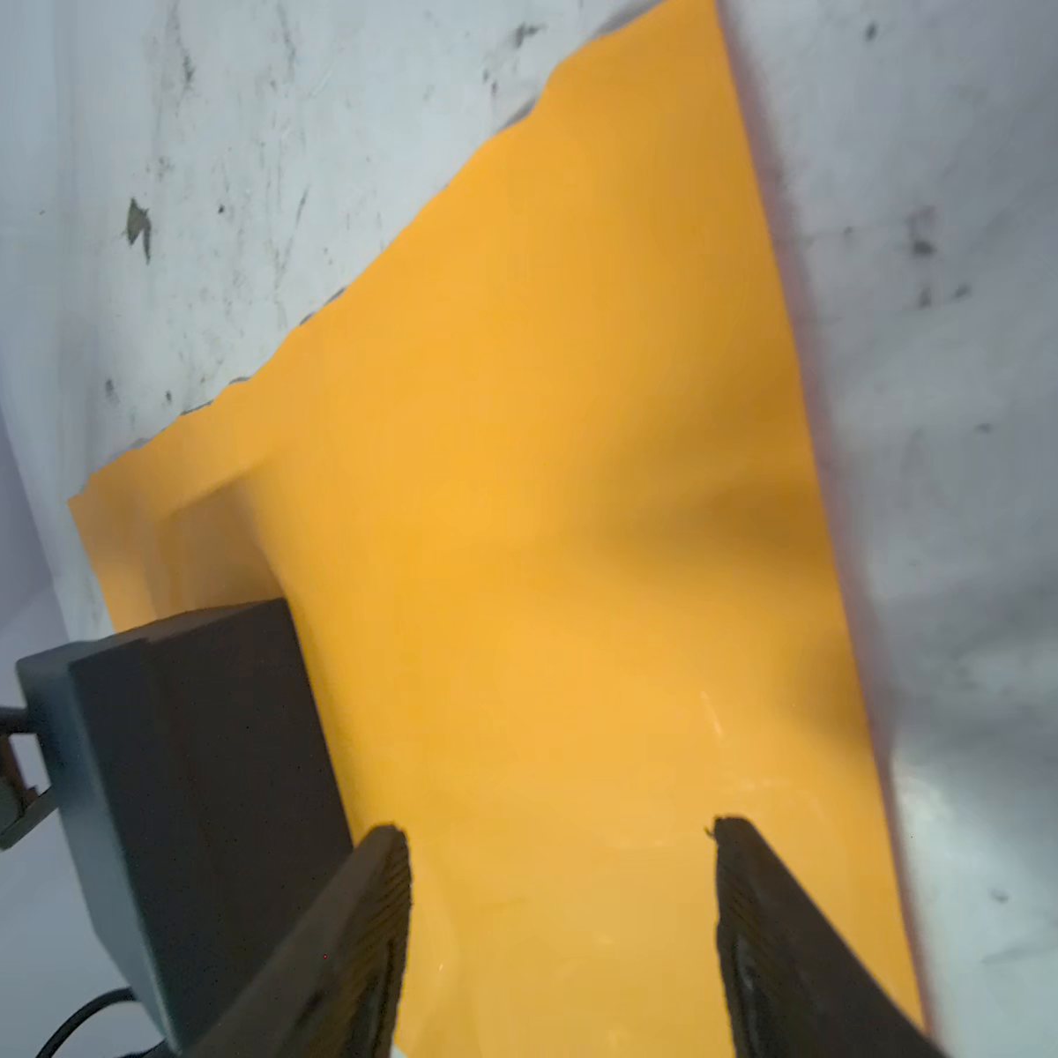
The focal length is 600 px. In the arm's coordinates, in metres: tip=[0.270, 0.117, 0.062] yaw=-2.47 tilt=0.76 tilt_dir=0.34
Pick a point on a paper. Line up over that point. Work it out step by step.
Paper: pixel (507, 468)
Going straight down, the gripper lands at: (695, 718)
Offset right in the picture ≈ -0.053 m
Offset up in the picture ≈ 0.046 m
Picture right, in the arm's axes = (cos(yaw), sin(yaw)) = (cos(-2.47), sin(-2.47)) = (-0.783, -0.622)
Picture up, in the arm's axes = (-sin(yaw), cos(yaw)) = (0.622, -0.783)
Move = offset right * picture right + offset up * picture up = -0.053 * (-0.783, -0.622) + 0.046 * (0.622, -0.783) = (0.070, -0.003) m
New position = tip + move = (0.270, 0.117) + (0.070, -0.003) = (0.340, 0.114) m
Distance to move = sqrt(0.070^2 + (-0.003)^2) = 0.070 m
Lined up already (within 0.02 m)? 0.070 >= 0.02, so no
